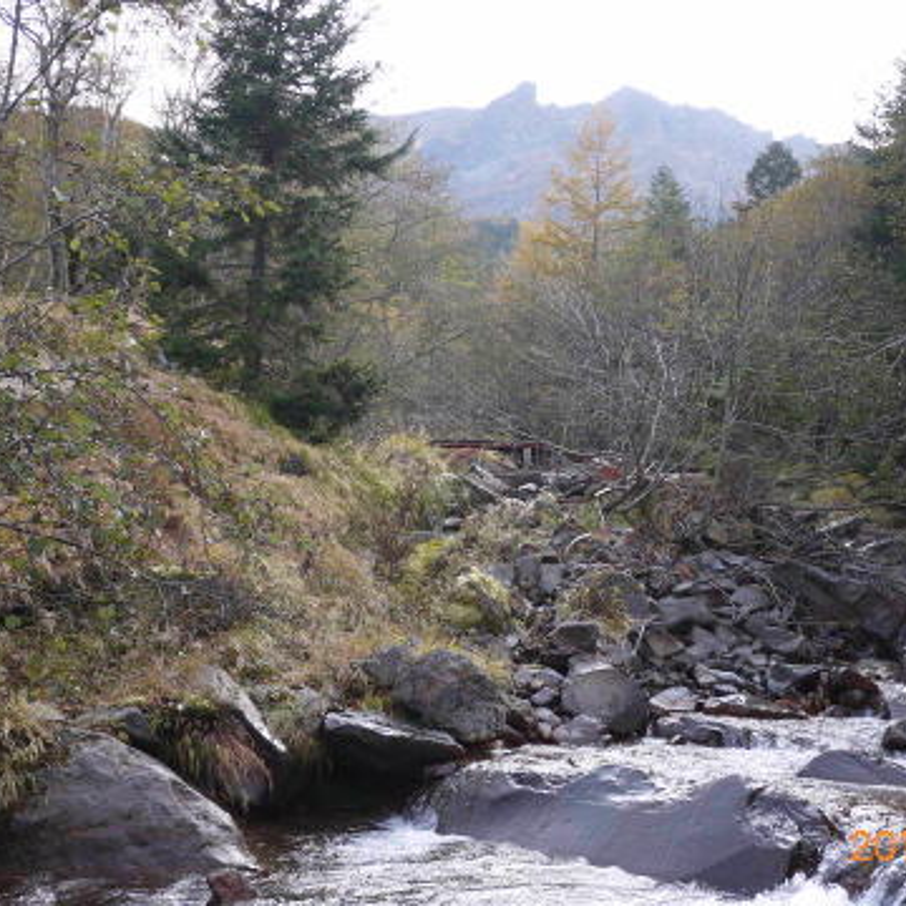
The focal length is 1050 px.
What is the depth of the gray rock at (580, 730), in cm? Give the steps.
Opposite edges: (552, 732), (606, 729)
Real size ≈ 38.8 cm
Size in the image = √((606 − 552)² + (732 − 729)²) = 54 px
Distance from the camera = focal length × real size / size in the image = 1050 × 38.8 / 54 = 754.4 cm
